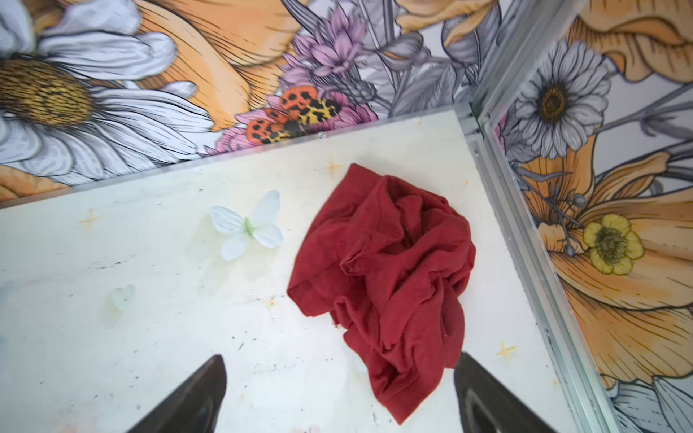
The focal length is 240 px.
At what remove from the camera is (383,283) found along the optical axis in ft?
0.705

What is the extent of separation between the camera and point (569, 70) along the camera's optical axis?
27.3 cm

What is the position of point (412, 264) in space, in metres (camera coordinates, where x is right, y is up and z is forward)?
(0.062, -0.029, 0.206)

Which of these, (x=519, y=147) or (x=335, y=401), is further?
(x=519, y=147)

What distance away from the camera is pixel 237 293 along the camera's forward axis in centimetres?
31.8

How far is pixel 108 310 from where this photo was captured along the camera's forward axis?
12.79 inches

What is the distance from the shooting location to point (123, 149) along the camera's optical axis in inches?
14.14

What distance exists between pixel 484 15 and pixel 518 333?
347mm

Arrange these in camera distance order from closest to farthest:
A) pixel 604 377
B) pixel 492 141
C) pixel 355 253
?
pixel 355 253, pixel 604 377, pixel 492 141

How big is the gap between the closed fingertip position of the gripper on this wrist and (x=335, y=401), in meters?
0.224

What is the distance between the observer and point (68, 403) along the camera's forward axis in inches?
11.61

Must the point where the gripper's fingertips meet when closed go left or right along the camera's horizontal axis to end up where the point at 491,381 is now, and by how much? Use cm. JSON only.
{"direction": "right", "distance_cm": 4.8}

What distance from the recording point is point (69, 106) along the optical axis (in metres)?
0.287

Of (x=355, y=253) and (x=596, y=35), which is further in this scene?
(x=596, y=35)

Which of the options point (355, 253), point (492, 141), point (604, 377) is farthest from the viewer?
point (492, 141)

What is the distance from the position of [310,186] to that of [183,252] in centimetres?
19.9

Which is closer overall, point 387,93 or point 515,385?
point 515,385

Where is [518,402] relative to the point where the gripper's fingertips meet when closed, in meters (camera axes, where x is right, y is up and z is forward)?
(0.051, 0.005, -0.027)

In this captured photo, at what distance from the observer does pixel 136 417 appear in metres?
0.285

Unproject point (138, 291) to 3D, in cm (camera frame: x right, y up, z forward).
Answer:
(-27.4, -8.0, 32.9)

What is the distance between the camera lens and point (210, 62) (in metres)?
0.272

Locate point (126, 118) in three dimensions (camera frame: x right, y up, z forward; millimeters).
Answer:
(-276, 134, 314)

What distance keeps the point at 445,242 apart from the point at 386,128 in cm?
22.1

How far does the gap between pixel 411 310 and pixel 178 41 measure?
33.3 centimetres

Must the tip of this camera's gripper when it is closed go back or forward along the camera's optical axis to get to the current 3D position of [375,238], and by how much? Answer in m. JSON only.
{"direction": "forward", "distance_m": 0.115}

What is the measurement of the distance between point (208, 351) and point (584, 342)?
1.576 ft

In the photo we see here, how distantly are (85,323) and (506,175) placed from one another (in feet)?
2.116
